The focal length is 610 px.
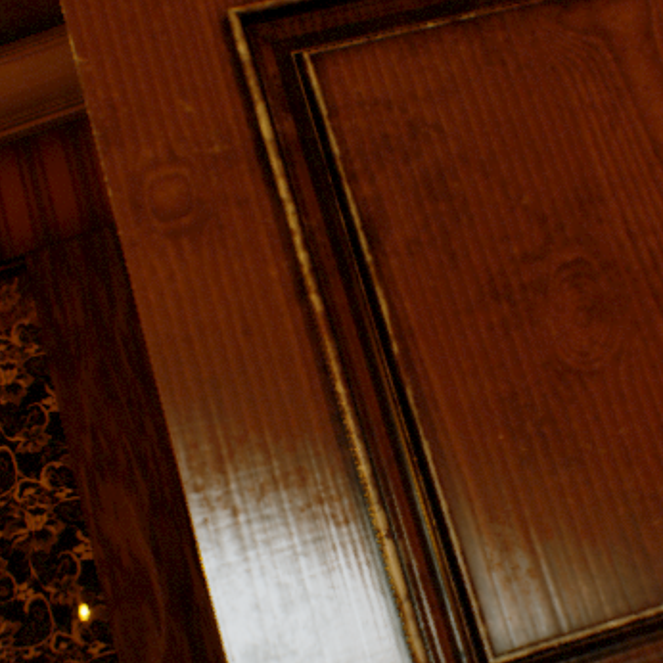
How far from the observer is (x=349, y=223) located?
778mm

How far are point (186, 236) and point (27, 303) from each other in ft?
4.84

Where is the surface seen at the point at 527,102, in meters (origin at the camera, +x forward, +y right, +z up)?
(0.82, 0.25, 0.28)

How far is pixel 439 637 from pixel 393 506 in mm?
152

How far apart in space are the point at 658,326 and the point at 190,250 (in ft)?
1.84

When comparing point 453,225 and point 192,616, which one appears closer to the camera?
point 453,225

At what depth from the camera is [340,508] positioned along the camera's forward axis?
665 mm

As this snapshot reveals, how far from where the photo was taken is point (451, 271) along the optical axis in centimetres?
75

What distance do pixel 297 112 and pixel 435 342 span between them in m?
0.34

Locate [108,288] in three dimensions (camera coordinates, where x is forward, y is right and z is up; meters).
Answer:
(1.86, -0.64, 0.11)

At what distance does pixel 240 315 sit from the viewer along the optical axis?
739 millimetres

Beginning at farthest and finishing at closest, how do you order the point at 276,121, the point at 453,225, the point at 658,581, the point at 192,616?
the point at 192,616
the point at 276,121
the point at 453,225
the point at 658,581

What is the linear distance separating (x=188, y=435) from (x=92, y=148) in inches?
67.2

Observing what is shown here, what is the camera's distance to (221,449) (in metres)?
0.69

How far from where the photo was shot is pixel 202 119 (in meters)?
0.82

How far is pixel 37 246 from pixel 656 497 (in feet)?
6.46

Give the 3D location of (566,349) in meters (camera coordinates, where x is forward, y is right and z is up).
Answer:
(0.71, 0.28, -0.02)

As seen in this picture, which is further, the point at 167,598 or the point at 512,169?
the point at 167,598

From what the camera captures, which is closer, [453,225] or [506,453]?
[506,453]

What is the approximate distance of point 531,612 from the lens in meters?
0.62

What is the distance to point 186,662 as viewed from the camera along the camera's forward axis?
153 cm

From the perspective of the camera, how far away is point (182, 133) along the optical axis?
814mm

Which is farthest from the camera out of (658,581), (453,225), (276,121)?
(276,121)
